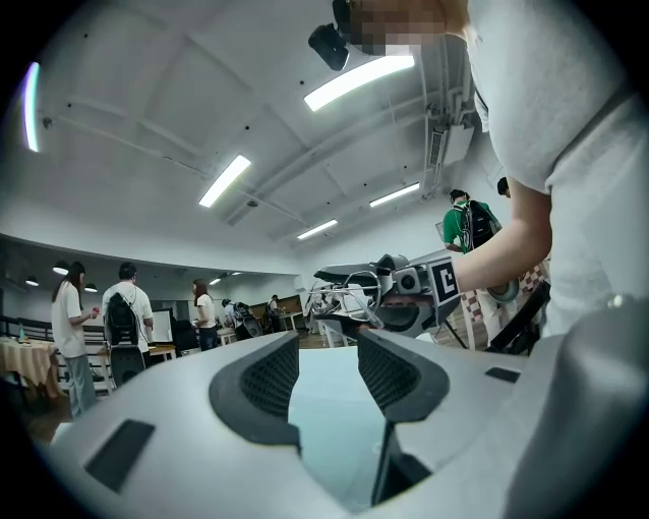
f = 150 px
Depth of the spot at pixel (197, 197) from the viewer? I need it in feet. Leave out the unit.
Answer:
8.7
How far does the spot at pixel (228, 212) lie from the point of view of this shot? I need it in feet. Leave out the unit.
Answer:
10.9
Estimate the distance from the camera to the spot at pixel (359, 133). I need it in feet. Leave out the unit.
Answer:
7.4
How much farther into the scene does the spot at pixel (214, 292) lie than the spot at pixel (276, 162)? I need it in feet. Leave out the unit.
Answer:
12.3
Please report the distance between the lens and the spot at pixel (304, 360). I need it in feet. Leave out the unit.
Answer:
2.3
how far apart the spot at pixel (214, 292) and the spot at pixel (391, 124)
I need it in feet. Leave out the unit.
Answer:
28.3
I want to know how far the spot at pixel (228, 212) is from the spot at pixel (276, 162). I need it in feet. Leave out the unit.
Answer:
5.8
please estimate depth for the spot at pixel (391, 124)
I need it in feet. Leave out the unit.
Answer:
6.6
